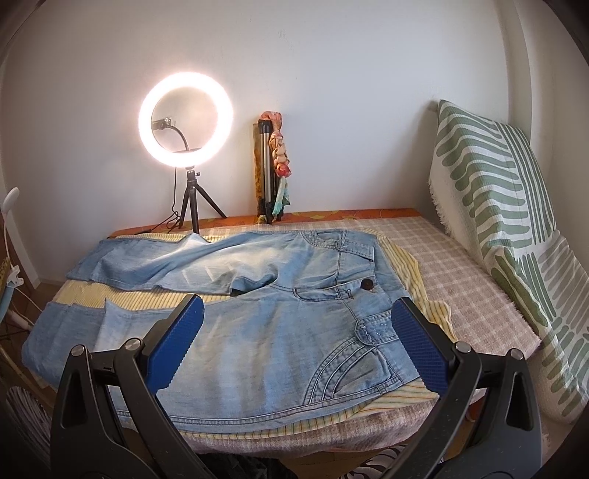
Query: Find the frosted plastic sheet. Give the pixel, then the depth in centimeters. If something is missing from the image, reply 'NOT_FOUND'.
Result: NOT_FOUND
Query: Please tell me the depth of the spot at pixel (202, 238) as seen from the camera. Use centimeters.
Result: 57.3
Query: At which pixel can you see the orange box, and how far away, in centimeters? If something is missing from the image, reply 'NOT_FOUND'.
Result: NOT_FOUND
Query: distance from camera to the spot at pixel (191, 327) in centimeters?
Result: 9.1
